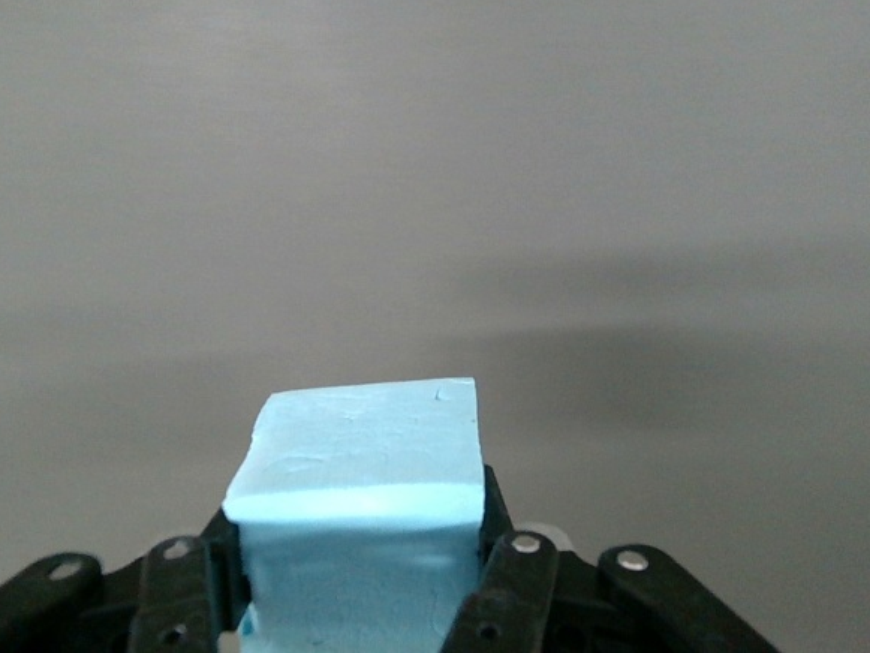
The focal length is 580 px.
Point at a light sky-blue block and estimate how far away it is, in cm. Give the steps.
Location: (354, 496)
Edge pixels: (242, 530), (482, 512)
Apparent size = √((482 − 242)² + (530 − 512)²) = 241 px
Physical size ≈ 5.2 cm
Depth = focal length × physical size ÷ apparent size = 580 × 5.2 ÷ 241 = 12.5 cm
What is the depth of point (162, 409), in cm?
43.0
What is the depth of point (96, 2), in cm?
35.9
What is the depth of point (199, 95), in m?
0.369
